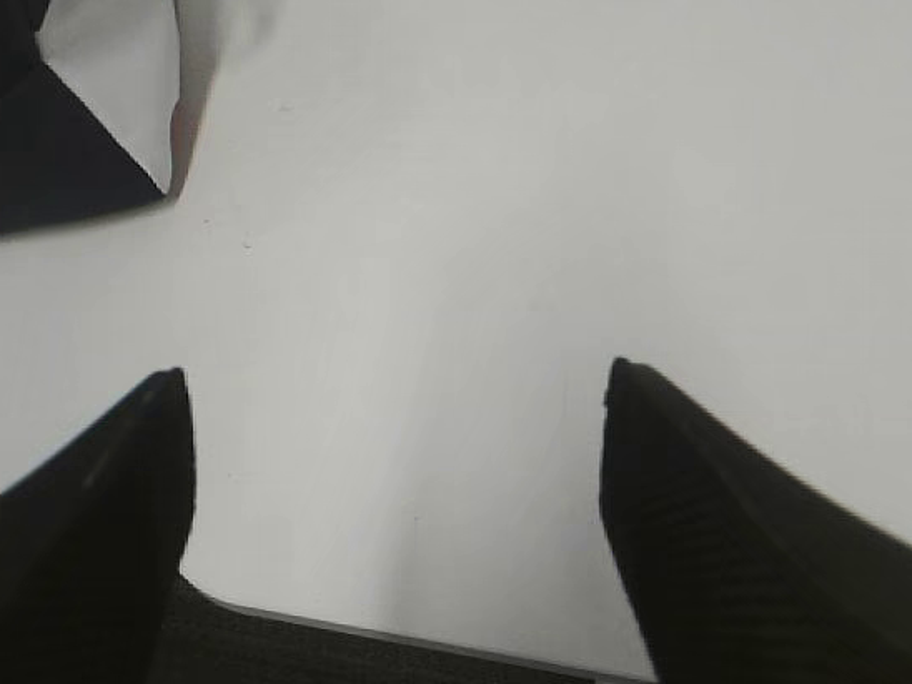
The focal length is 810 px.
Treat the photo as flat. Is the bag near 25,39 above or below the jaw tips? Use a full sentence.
The bag near 25,39 appears above the jaw tips in the photo.

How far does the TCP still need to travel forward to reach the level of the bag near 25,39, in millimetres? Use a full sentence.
The forward distance from the fingertips along the approach axis to the bag near 25,39 is 263 mm.

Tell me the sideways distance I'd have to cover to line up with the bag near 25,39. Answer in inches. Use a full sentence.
The off-center distance of the bag near 25,39 from the gripper centerline is 6.0 in left.

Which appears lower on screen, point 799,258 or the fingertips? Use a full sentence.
The fingertips are lower in the image.

